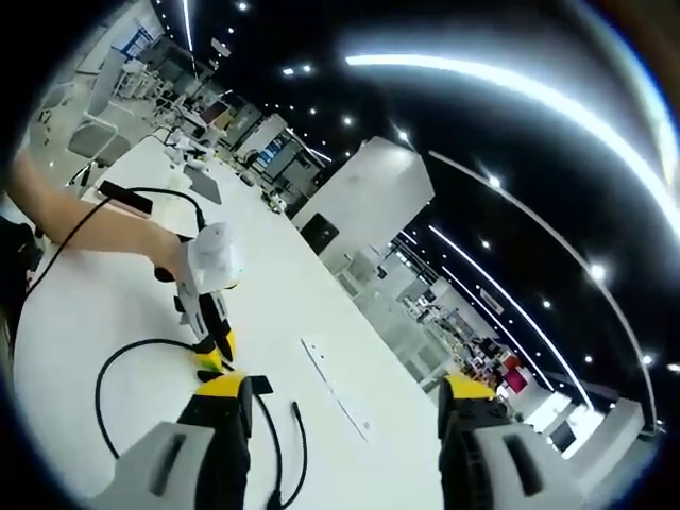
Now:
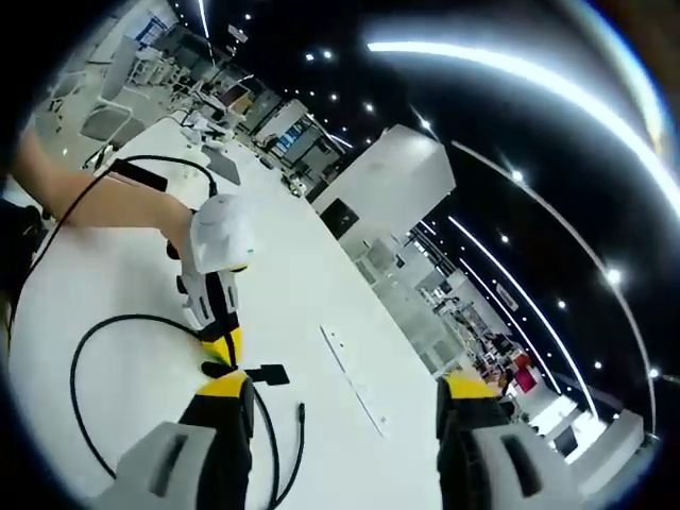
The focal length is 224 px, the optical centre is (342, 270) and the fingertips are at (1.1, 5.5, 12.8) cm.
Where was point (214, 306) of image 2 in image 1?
[207, 321]
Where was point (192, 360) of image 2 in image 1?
[189, 372]
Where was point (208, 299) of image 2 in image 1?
[202, 314]
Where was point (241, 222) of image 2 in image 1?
[232, 247]
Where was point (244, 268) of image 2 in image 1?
[235, 285]
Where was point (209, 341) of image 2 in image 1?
[204, 353]
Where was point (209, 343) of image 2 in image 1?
[204, 355]
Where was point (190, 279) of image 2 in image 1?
[187, 297]
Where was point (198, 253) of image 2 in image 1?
[198, 277]
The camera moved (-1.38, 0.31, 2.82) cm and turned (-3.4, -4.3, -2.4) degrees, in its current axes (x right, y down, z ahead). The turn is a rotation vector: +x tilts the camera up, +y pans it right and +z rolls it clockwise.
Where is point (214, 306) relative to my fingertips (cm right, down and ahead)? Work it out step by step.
Match in image 1: (207, 321)
Lens distortion: too large to triangulate
Depth: about 23.2 cm
Right of the camera: about -15.3 cm
Down from the camera: about 4.3 cm
Offset = (right, down, depth) - fingertips = (-15.3, 4.3, 23.2) - (1.1, 5.5, 12.8) = (-16.4, -1.2, 10.4) cm
Would closing now pinch that exact spot? no
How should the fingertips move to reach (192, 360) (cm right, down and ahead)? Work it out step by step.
Match in image 1: (189, 372)
Lens distortion: too large to triangulate
Depth: about 20.8 cm
Right of the camera: about -18.0 cm
Down from the camera: about 10.9 cm
Offset = (right, down, depth) - fingertips = (-18.0, 10.9, 20.8) - (1.1, 5.5, 12.8) = (-19.1, 5.4, 8.0) cm
Would closing now pinch that exact spot? no
